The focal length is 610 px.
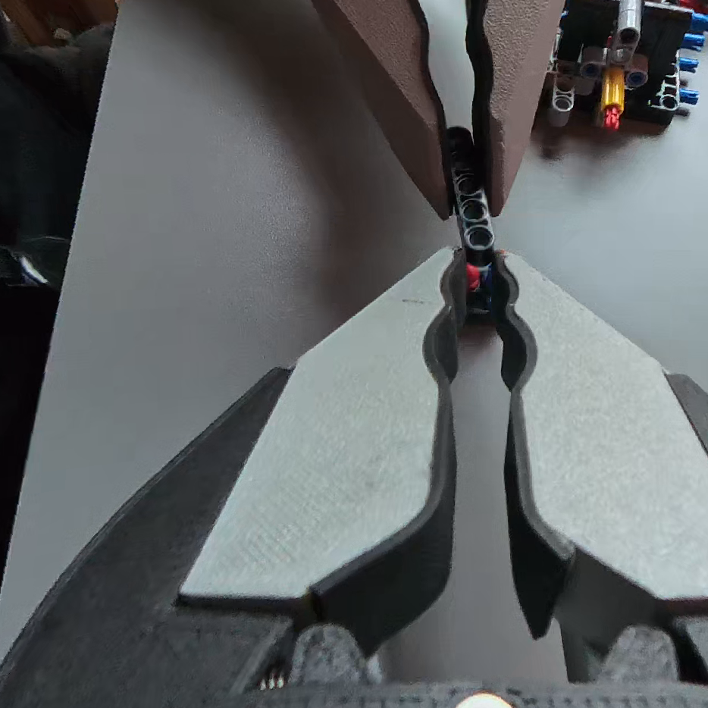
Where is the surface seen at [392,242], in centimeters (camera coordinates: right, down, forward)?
(1.4, -3.6, 19.7)

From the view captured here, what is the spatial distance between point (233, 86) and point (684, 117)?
16.7 cm

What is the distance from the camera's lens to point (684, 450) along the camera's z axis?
75mm

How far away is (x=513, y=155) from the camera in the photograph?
0.474 feet

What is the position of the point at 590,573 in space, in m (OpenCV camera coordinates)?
(0.026, 0.024, 0.065)

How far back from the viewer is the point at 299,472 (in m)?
0.083

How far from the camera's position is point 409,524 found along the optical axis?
0.073 m

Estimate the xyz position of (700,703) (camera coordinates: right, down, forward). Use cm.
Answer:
(3.0, 3.0, 4.9)

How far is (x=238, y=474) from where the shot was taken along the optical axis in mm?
84

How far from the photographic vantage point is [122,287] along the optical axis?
0.201m

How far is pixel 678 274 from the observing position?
0.596 feet

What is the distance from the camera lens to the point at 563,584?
0.068 meters

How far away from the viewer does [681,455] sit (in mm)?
75
